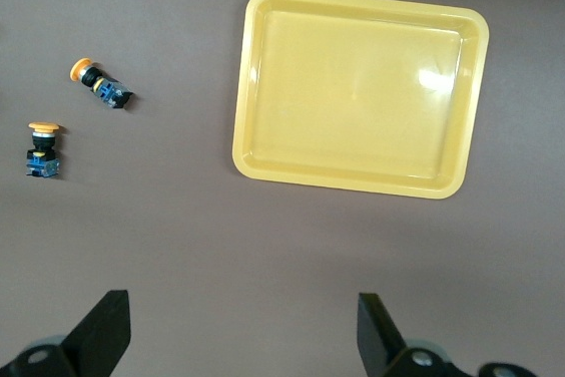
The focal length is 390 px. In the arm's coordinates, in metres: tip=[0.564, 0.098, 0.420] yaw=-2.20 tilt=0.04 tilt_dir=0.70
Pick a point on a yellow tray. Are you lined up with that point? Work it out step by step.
Yellow tray: at (360, 102)
Spot straight below the gripper: (274, 172)
Gap right in the picture ≈ 0.125 m
Gap up in the picture ≈ 0.098 m
Picture right, in the arm's axes = (cos(yaw), sin(yaw)) = (cos(-2.20), sin(-2.20)) = (-0.589, -0.808)
Picture up, in the arm's axes = (-sin(yaw), cos(yaw)) = (0.808, -0.589)
Move = gap right × picture right + gap up × picture up = 0.125 × (-0.589, -0.808) + 0.098 × (0.808, -0.589) = (0.006, -0.159) m
Goal = tip + move = (0.564, 0.098) + (0.006, -0.159) = (0.570, -0.061) m
Distance to move = √(0.006² + (-0.159)²) = 0.159 m
Lined up (within 0.02 m)? 0.159 ≥ 0.02, so no
